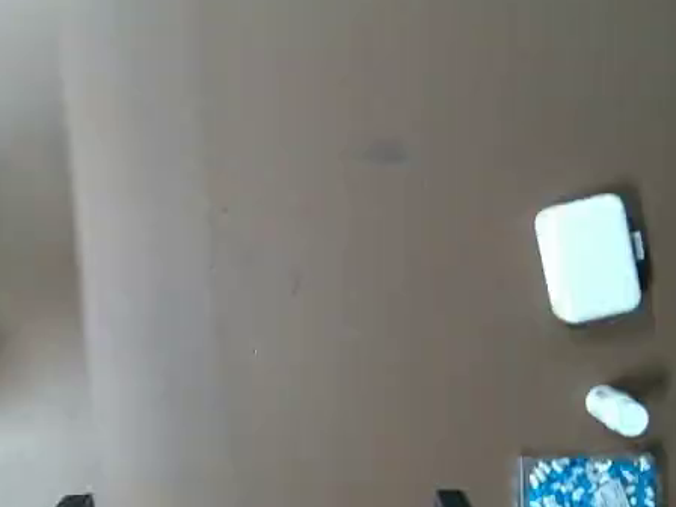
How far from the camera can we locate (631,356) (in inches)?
22.66

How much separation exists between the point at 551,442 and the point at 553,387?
0.056 meters

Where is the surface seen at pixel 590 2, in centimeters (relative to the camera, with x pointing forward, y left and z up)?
(56.6, -23.1, 23.0)

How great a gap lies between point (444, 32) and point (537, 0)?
3.53 inches

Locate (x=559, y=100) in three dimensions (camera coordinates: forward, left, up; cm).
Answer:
(56.7, -20.5, 14.2)

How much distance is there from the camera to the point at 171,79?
0.557m

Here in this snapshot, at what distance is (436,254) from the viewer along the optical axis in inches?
22.36

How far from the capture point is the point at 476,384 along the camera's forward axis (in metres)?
0.572

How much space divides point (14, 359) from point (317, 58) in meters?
0.421

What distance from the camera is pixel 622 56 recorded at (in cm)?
56.8

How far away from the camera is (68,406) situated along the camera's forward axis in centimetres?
56.2

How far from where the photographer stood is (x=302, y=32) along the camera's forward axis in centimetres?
55.9

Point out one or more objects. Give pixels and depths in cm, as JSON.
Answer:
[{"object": "small white bottle", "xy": [616, 409], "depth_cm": 53.0}, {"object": "blue-and-white packet", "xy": [587, 498], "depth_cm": 56.7}, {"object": "white box", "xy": [590, 258], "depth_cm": 53.9}]

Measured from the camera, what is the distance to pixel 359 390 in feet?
1.867

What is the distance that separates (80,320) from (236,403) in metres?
0.175
